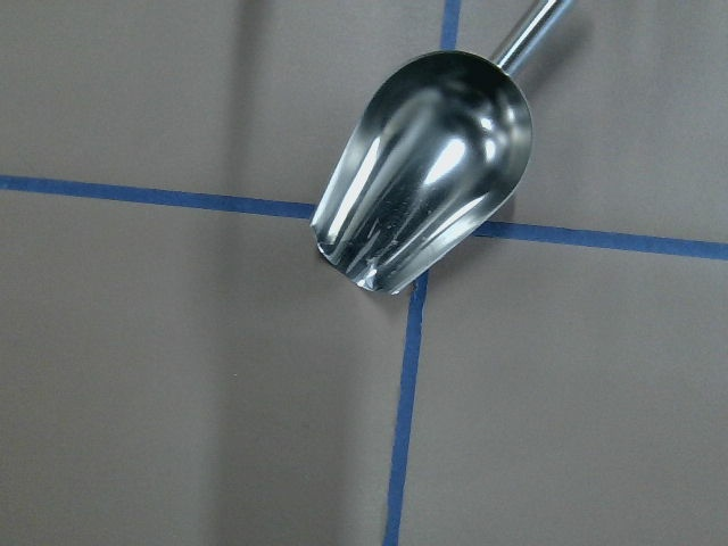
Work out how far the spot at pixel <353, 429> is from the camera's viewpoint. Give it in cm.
~33.9cm

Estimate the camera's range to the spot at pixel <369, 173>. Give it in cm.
~31.5cm

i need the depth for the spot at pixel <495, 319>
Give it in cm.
~33.2cm

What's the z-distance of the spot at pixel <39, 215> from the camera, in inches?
~14.1in

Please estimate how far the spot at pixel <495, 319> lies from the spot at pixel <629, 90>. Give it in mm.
~165mm

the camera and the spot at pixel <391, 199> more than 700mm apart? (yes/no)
no

